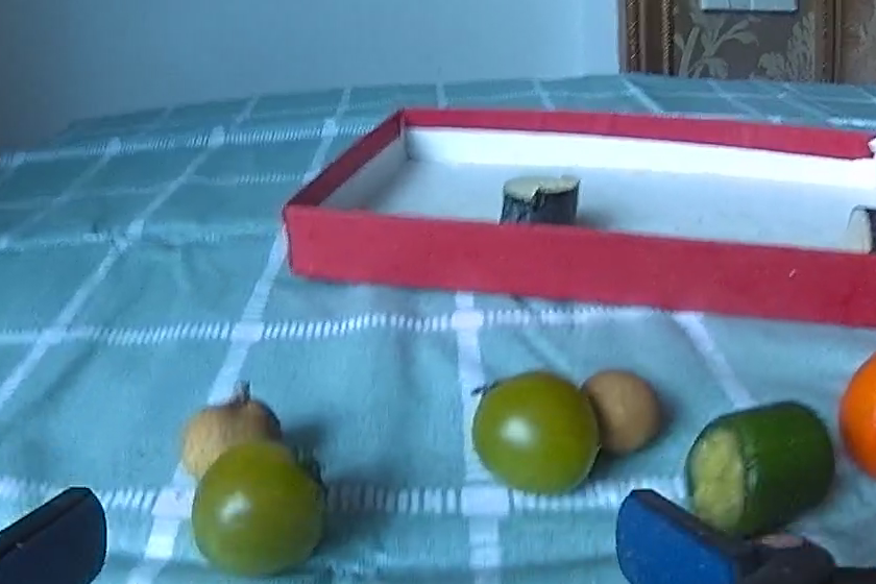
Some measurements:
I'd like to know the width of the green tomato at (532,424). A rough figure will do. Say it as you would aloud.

Four centimetres.

